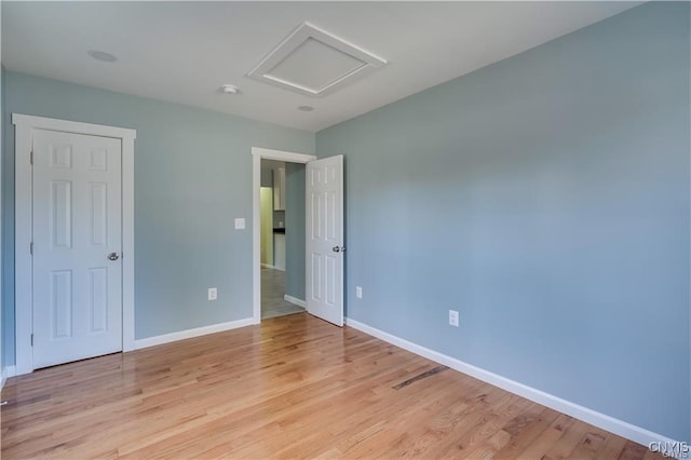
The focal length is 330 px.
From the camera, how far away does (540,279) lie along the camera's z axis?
7.30 feet

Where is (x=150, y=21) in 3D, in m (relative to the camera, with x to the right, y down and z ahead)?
(-1.15, -1.24, 1.93)

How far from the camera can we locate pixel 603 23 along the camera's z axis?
75.9 inches

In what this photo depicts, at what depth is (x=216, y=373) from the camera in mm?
2668

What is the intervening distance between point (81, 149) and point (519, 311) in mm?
3808

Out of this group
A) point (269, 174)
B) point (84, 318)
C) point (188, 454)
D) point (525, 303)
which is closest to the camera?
point (188, 454)

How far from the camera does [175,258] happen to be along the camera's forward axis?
334cm

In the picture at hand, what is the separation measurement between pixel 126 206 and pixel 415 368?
2.99 metres

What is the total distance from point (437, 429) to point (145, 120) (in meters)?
3.56

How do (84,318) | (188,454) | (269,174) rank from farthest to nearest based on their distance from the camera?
1. (269,174)
2. (84,318)
3. (188,454)

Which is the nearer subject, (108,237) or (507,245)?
(507,245)

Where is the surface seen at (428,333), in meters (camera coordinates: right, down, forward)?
(0.75, 0.94, 2.98)

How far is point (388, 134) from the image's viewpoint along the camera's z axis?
3355 mm

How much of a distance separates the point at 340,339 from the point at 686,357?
2.55 metres

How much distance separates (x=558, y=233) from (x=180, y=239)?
3329 millimetres

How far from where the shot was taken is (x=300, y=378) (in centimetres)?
258

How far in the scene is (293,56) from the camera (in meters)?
2.32

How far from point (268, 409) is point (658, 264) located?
8.04 ft

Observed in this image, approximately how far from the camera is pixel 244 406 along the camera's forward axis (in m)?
2.19

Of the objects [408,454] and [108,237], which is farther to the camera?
[108,237]

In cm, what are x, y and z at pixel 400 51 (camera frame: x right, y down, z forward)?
(38, -124, 227)

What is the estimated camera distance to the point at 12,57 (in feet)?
7.74

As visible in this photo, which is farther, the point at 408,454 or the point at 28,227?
the point at 28,227
